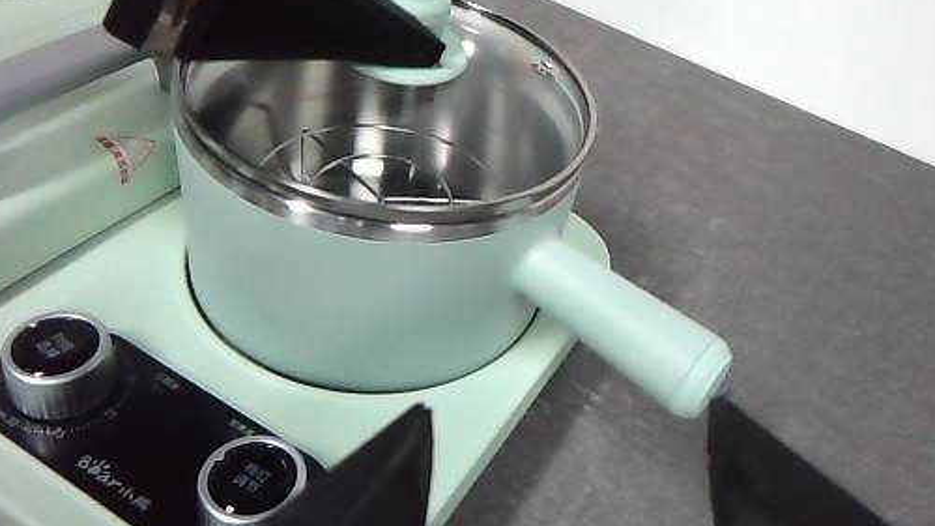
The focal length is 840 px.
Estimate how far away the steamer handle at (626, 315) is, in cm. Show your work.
Real span ~ 2.9 cm
Edges: (598, 353), (646, 291)
Span in the image = sqrt((646 - 598)**2 + (353 - 291)**2) = 78 px
Depth = focal length * real span / span in the image = 840 * 2.9 / 78 = 31.2 cm
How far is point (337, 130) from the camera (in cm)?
37.0
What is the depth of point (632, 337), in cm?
29.7
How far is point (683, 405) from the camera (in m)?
0.289
